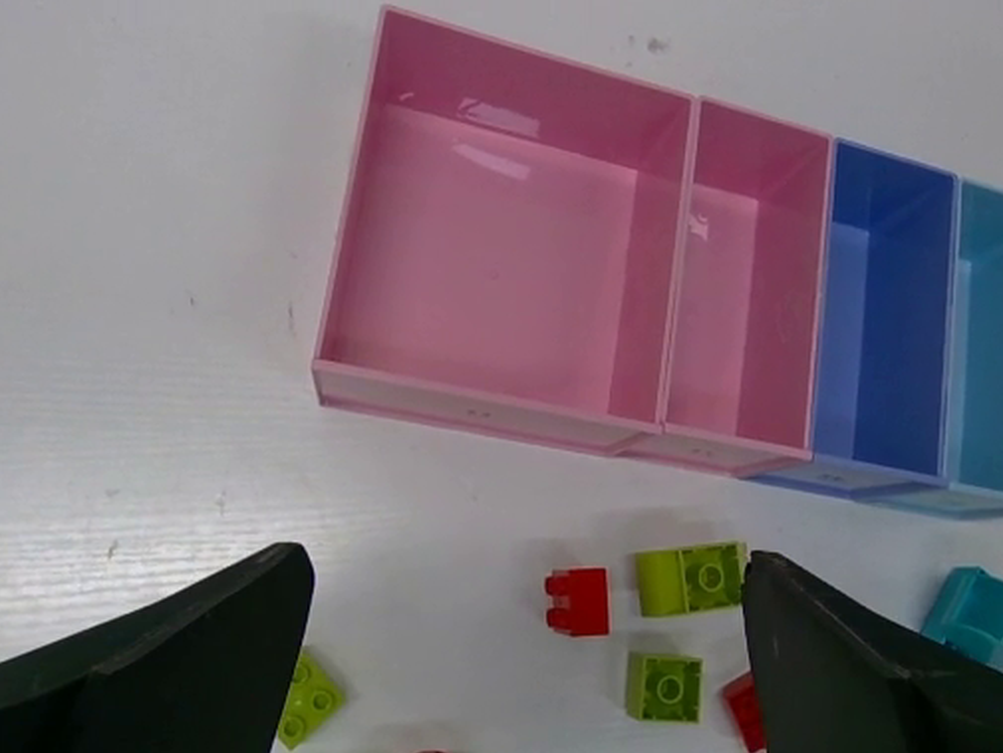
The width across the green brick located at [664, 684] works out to 3.6 centimetres.
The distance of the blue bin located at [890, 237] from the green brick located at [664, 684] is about 28.4 centimetres.
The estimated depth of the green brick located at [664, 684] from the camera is 39.0 centimetres.
